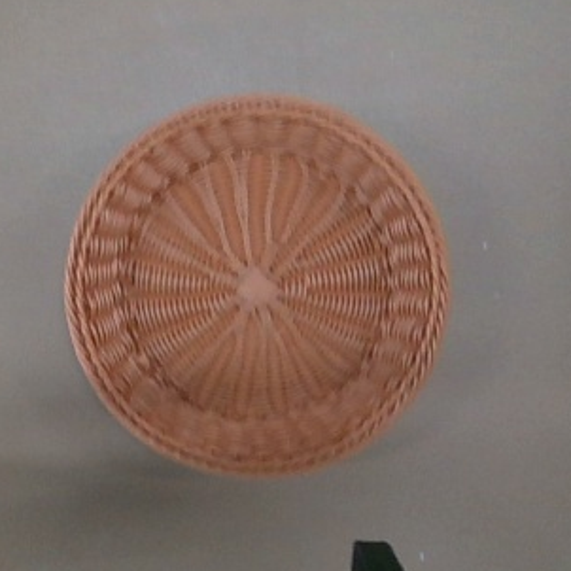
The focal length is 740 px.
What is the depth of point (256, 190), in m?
0.595
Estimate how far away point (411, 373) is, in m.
0.570
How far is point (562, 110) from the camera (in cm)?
58.7
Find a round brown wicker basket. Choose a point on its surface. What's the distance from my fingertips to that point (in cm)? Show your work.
Where the fingertips would meet: at (141, 553), depth ≈ 16.3 cm
Round brown wicker basket: at (256, 278), depth ≈ 60.3 cm
Forward = object depth − fingertip depth = 60.3 − 16.3 = 44.0 cm
Right of the fingertips ≈ 6.1 cm
Down from the fingertips ≈ -8.5 cm
Distance = √(forward² + right² + down²) = √(44.0² + 6.1² + (-8.5)²) = 45.2 cm
